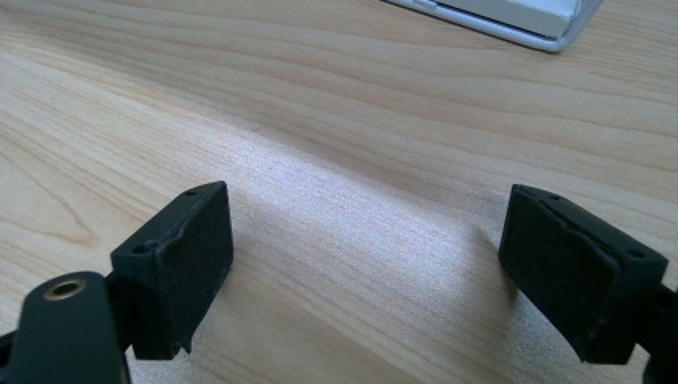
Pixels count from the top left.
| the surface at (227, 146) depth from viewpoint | 0.120 metres. |
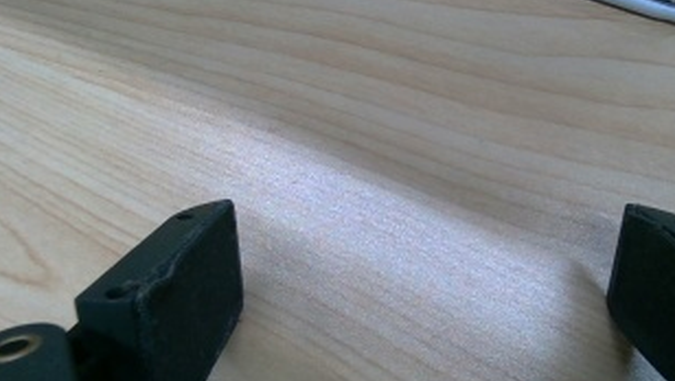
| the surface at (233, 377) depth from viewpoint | 0.097 metres. |
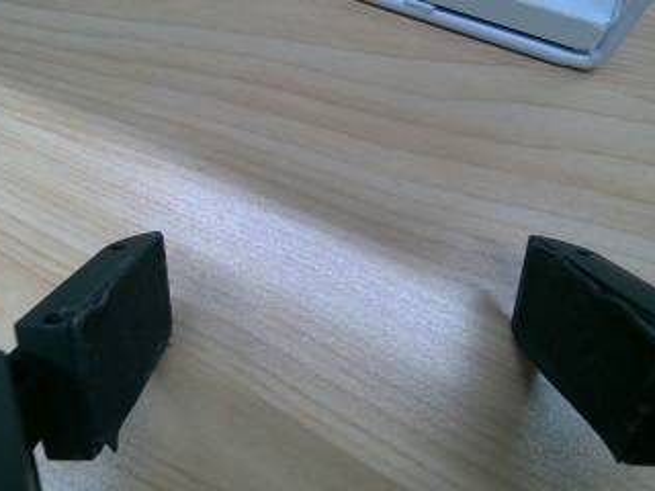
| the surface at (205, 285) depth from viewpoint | 0.106 metres. |
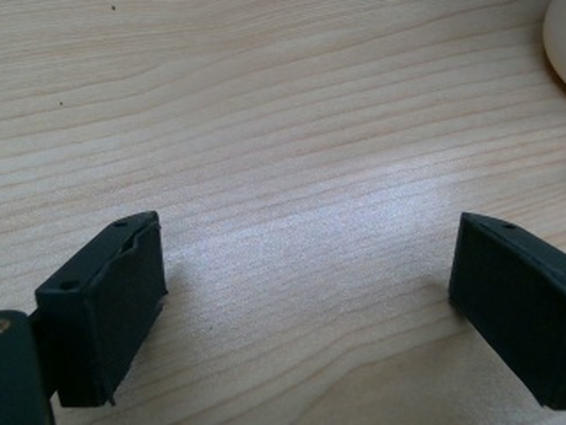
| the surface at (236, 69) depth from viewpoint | 0.143 metres. |
